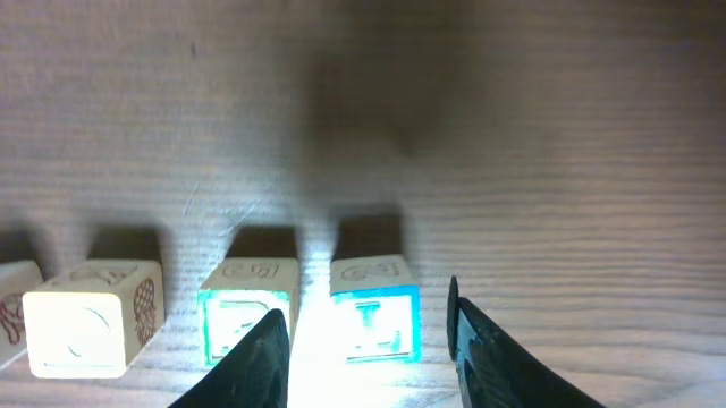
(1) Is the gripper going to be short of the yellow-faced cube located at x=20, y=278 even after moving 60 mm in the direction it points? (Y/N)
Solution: N
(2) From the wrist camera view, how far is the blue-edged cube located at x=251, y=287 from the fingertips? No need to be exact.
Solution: about 46 mm
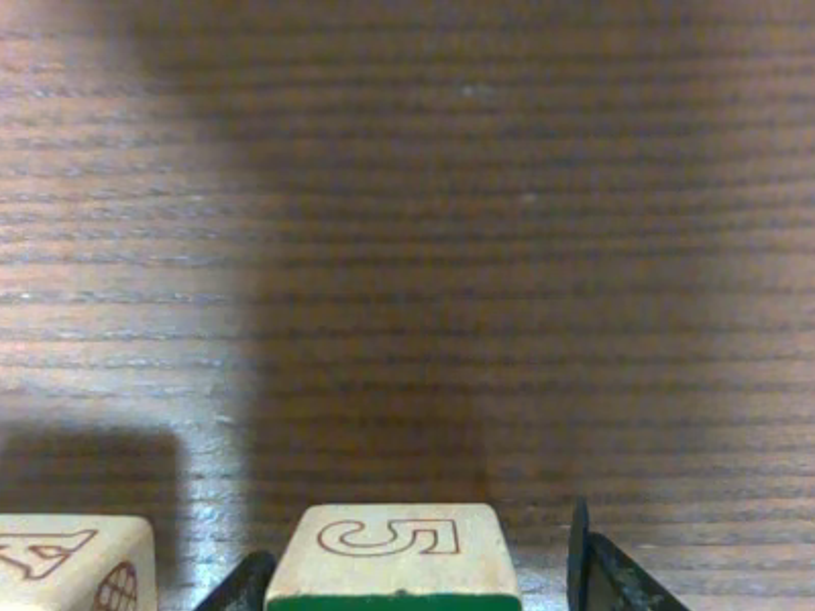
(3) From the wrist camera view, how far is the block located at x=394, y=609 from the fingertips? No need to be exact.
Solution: about 20 mm
